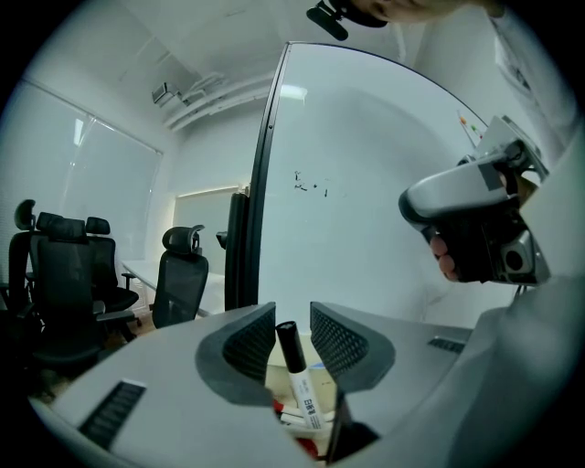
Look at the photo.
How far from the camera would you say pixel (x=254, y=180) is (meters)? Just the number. 0.165
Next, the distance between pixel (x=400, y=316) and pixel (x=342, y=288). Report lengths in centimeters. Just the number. 9.8
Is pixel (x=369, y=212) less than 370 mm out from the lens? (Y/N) Y
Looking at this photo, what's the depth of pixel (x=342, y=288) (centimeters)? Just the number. 15.3
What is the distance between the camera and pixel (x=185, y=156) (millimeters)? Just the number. 1649
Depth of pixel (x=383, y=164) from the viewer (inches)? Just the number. 6.5
